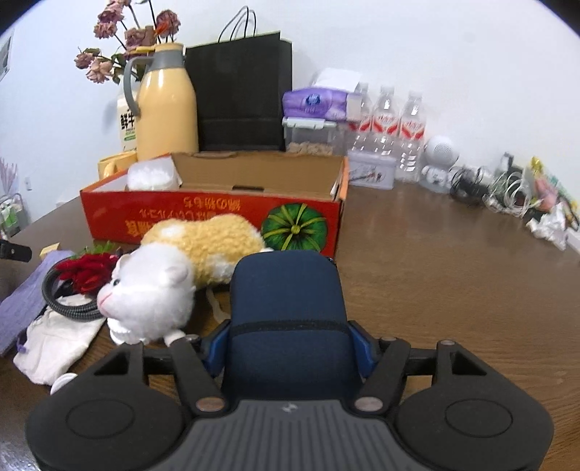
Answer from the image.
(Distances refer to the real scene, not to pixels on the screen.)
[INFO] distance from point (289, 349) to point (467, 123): 68.9 cm.
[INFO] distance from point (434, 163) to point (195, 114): 53.6 cm.
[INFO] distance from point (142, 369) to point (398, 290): 21.6 cm.
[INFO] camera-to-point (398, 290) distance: 23.0 cm.
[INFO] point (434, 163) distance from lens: 52.5 cm.
